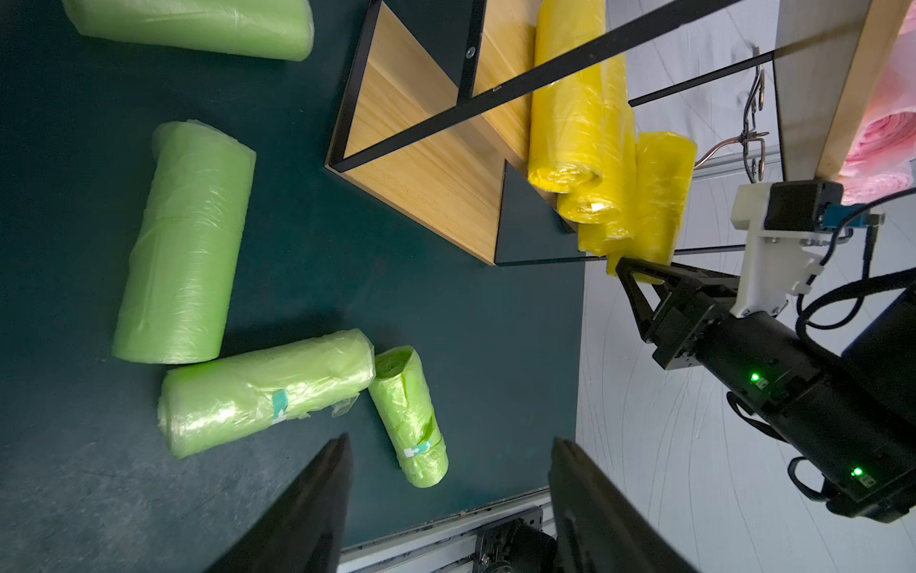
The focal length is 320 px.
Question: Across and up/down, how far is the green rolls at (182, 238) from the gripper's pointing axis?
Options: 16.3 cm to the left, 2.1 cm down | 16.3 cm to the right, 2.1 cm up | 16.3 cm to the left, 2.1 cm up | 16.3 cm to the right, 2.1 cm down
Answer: 16.3 cm to the left, 2.1 cm up

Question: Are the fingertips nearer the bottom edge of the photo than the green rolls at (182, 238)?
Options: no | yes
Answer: yes

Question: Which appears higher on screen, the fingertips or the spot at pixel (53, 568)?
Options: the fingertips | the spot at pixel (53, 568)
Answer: the fingertips

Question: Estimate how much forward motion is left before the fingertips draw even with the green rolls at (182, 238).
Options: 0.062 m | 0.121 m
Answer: 0.121 m

